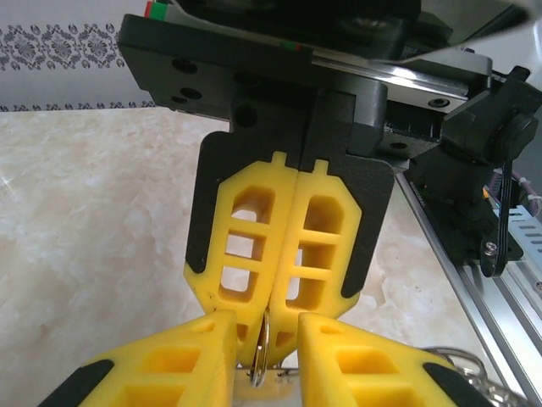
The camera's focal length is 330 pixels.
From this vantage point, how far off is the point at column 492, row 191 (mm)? About 412 mm.
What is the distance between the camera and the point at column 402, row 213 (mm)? That's 373 mm.
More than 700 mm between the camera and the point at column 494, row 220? no
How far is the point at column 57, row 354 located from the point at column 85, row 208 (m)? I get 0.171 m.
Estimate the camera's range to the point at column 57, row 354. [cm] I'd say 26.3 cm.
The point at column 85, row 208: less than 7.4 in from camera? no
